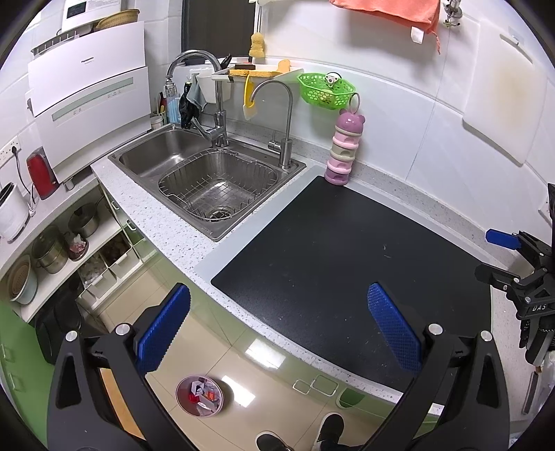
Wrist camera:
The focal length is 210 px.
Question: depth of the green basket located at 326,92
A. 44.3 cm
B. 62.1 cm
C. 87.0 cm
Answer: A.

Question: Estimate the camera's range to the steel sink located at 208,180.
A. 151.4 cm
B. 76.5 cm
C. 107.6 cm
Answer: B.

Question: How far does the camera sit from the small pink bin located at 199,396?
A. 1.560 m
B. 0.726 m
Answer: B.

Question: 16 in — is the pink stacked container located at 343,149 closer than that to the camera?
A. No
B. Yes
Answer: A.

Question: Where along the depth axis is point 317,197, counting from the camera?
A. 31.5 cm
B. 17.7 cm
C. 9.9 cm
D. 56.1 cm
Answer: D.

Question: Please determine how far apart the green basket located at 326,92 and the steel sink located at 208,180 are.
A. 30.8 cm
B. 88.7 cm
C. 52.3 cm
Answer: C.

